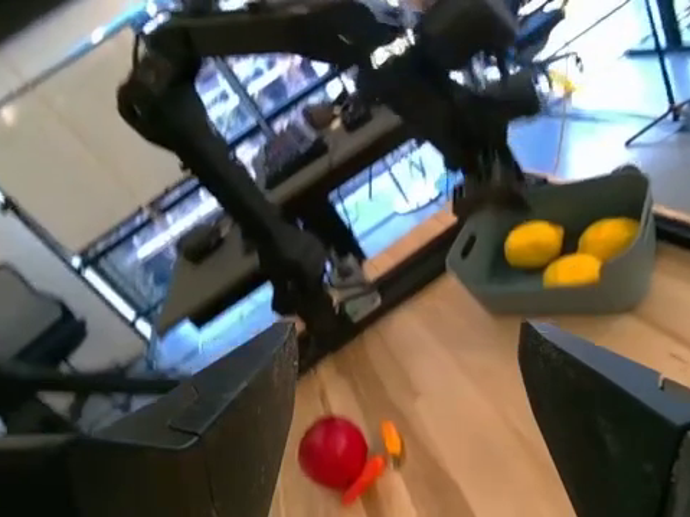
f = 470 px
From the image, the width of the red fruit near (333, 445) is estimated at 6.5 centimeters.
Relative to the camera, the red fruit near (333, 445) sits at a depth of 44.7 centimeters.
